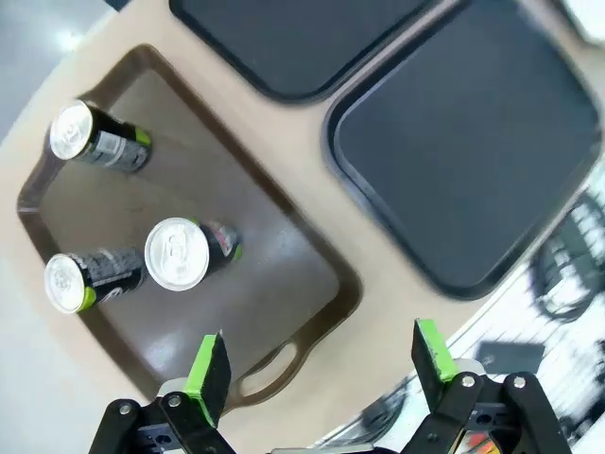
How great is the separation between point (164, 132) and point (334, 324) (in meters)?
0.279

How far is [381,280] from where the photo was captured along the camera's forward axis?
14.16 inches

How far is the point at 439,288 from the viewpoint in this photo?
35.5cm

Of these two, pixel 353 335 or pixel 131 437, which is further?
pixel 353 335

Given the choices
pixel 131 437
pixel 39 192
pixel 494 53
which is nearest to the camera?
pixel 131 437

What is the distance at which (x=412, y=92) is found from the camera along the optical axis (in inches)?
13.45

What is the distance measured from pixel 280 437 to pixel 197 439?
363 millimetres

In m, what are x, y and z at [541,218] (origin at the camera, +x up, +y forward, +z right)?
(0.017, 0.343, 0.288)

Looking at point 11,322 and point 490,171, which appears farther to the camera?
point 11,322

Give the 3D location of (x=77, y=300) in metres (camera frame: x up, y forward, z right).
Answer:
(-0.059, 0.246, -0.192)

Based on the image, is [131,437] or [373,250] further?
[373,250]

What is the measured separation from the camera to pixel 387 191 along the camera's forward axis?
0.350m

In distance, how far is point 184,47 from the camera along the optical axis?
352mm

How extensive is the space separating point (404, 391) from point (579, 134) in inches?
19.16

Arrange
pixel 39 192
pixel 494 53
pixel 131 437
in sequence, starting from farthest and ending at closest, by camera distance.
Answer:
1. pixel 39 192
2. pixel 494 53
3. pixel 131 437

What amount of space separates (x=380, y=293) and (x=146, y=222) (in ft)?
0.891

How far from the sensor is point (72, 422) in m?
0.385

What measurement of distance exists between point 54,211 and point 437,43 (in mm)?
521

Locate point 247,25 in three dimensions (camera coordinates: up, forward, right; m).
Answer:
(0.240, 0.345, -0.064)

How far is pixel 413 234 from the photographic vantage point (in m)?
0.352

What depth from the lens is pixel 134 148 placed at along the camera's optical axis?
31.8cm

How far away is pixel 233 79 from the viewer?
0.352 metres

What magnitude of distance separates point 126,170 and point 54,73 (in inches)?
9.01
